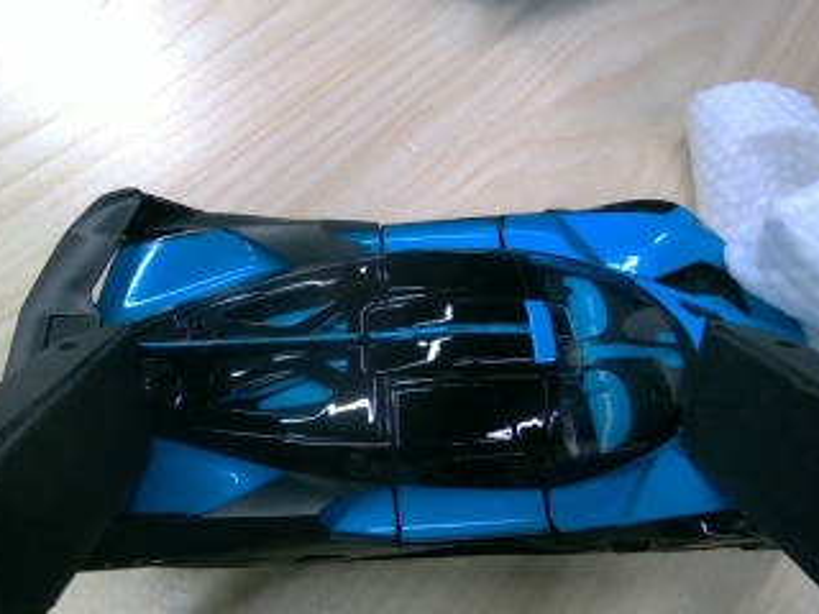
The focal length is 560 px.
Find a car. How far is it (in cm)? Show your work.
Position in the image: (415, 377)
Endpoints: (403, 223), (409, 556)
Size in the image = sqrt((409 - 403)^2 + (556 - 223)^2) = 333 px
Real size ≈ 6.0 cm
Distance = focal length * real size / size in the image = 560 * 6.0 / 333 = 10.1 cm
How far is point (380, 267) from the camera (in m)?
0.104
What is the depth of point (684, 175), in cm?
15.3
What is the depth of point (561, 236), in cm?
11.1
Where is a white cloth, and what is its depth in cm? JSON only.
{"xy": [799, 200], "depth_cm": 10.0}
